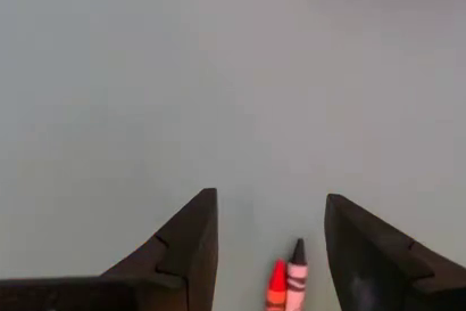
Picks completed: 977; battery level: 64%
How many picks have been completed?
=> 977 picks
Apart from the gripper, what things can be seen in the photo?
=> Two crayons
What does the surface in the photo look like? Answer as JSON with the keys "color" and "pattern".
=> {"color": "gray", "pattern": "plain"}
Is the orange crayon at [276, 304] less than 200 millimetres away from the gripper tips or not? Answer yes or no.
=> Yes.
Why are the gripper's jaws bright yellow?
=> The gripper's jaws aren't yellow; they are black or very dark.
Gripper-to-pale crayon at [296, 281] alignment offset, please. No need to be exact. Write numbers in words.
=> Fourteen millimetres to the right and fifty-five millimetres down.
